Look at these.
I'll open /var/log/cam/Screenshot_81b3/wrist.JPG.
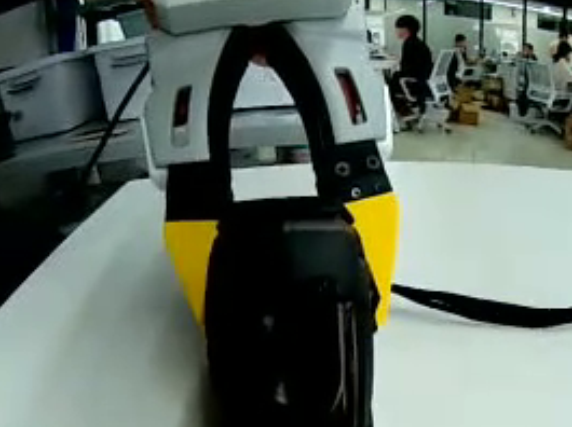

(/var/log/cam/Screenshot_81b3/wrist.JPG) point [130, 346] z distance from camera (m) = 0.213
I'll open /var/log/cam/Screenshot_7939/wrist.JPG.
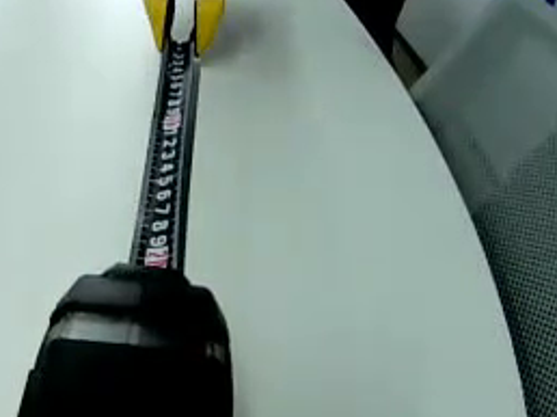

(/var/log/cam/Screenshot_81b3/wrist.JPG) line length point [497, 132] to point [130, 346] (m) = 4.766
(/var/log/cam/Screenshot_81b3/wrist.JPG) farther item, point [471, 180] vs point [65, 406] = point [471, 180]
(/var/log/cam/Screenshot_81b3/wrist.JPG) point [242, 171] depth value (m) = 0.497
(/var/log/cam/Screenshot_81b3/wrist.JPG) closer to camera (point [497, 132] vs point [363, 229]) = point [363, 229]
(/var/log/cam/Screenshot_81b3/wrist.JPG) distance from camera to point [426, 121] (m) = 4.251
